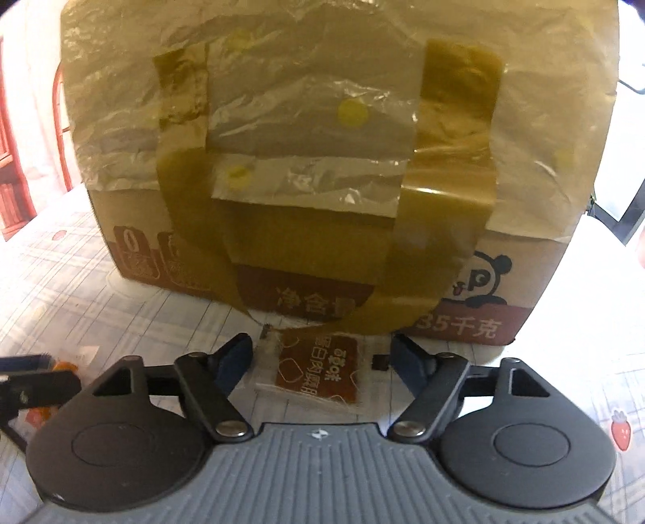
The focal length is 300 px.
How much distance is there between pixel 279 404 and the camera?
13.3 cm

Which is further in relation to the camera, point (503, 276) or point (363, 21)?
point (503, 276)

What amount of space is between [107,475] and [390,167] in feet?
0.370

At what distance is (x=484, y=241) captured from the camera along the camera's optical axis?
10.3 centimetres

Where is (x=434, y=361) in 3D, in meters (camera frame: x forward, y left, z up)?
(0.088, -0.037, -0.029)

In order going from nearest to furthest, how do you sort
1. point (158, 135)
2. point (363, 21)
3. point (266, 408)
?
point (363, 21)
point (158, 135)
point (266, 408)

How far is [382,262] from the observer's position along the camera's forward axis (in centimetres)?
11.8

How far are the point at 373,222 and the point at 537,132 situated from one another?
0.228ft

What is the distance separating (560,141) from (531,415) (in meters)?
0.089

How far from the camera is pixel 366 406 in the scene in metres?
0.131

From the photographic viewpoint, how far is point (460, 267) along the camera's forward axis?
11.2 cm

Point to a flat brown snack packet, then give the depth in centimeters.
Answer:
(319, 375), 14.4 centimeters

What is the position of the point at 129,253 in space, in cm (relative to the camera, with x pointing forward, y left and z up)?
(16.5, 12.2, 1.0)

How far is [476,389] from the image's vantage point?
8.0cm

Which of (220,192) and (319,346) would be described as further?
(319,346)

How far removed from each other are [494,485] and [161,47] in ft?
0.530

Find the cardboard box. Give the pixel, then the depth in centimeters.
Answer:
(309, 235), 11.7 centimeters

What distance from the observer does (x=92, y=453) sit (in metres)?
0.038

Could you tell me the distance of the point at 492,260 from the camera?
0.108 metres
